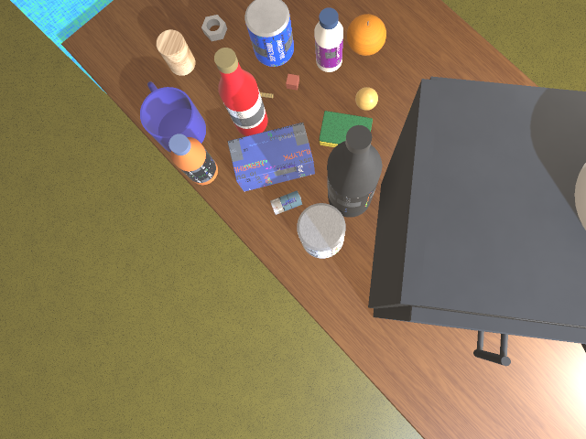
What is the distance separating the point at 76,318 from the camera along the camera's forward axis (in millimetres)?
1723

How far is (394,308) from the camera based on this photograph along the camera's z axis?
56.6cm

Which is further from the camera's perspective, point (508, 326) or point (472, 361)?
point (472, 361)

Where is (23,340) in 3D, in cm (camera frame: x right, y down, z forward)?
(-89.9, 40.4, 172.3)

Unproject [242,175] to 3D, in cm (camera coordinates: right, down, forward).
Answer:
(-8.2, -7.2, 82.5)

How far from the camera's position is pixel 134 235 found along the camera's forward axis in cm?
176.1

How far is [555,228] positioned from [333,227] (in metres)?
0.36

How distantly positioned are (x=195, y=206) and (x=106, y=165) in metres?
0.36

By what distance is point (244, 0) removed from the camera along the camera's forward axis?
0.96 metres

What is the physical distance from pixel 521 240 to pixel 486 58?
0.57 m

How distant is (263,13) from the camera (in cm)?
83.5

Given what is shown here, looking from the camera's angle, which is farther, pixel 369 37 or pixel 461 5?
pixel 461 5

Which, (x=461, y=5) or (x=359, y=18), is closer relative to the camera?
(x=359, y=18)

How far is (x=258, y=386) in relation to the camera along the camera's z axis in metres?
1.64

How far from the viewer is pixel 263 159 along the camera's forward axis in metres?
0.83

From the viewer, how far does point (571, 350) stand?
0.81 metres

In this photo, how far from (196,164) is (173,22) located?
33.9 cm

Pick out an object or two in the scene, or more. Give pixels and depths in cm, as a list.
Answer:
- ball [366, 98]: 87.1 cm
- bottle [353, 172]: 65.6 cm
- can [270, 31]: 82.8 cm
